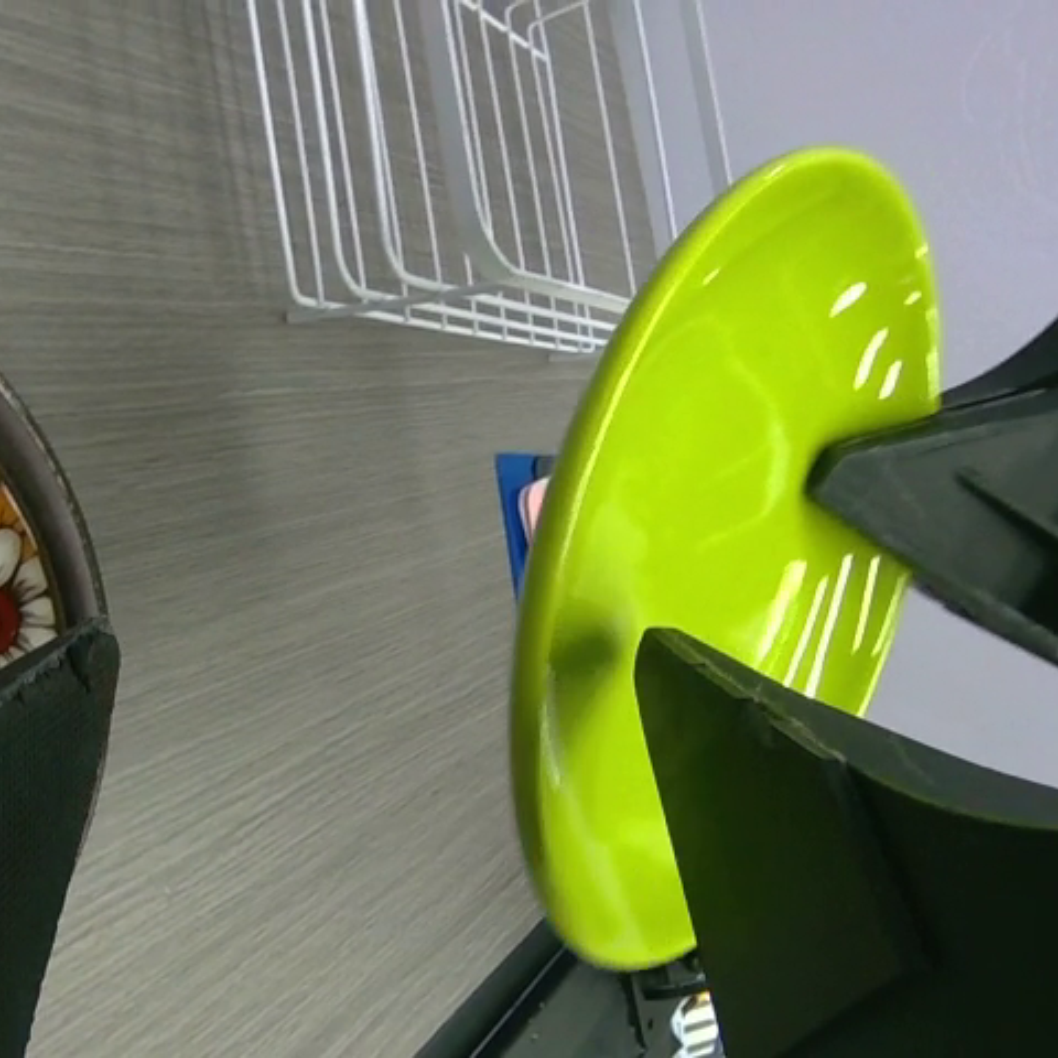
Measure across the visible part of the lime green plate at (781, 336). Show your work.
Actual span ≈ 14.0 cm
Edges: (609, 964), (834, 150)
Apparent span = √((834 - 609)² + (964 - 150)²) = 845 px
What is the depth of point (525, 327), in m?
0.517
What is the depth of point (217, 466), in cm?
31.8
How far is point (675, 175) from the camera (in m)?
0.806
